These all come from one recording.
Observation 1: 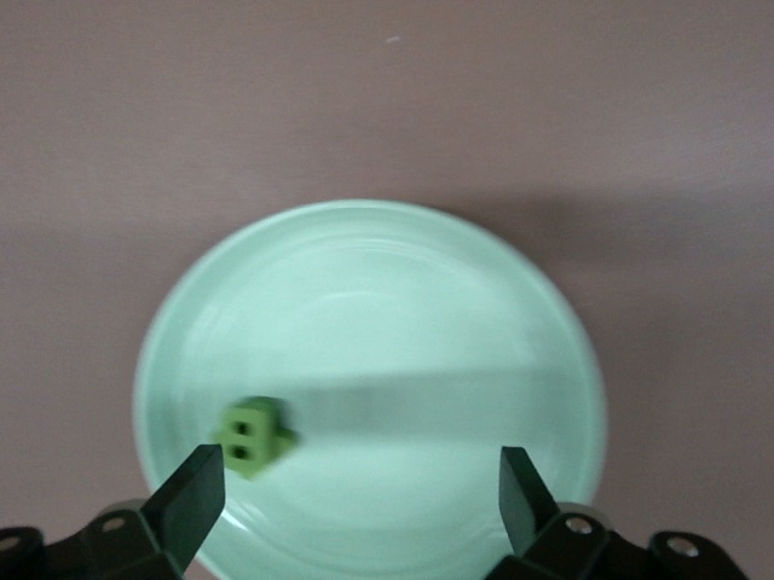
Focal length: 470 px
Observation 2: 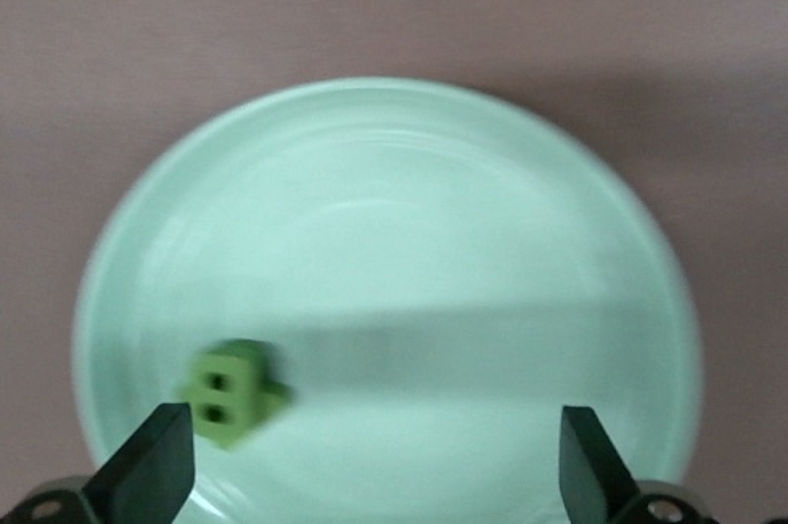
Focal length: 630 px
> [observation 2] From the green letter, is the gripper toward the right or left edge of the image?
Right.
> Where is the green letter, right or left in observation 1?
Left.
